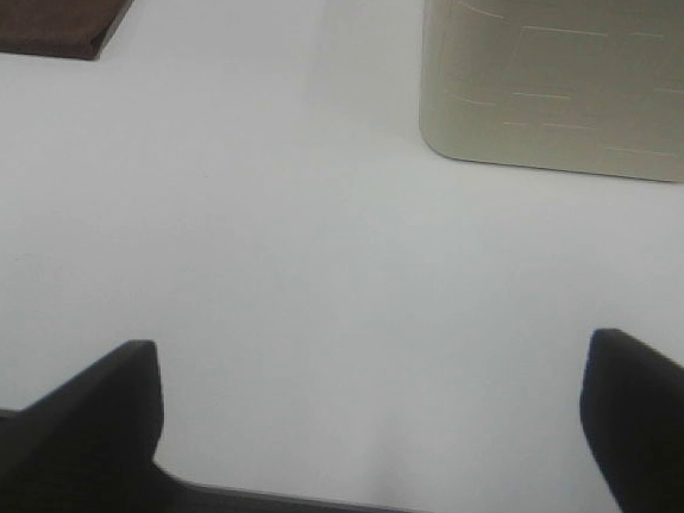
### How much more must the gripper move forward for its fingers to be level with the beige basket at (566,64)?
24.2 centimeters

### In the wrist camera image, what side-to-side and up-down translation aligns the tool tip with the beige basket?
Right by 11.7 centimeters, up by 3.6 centimeters

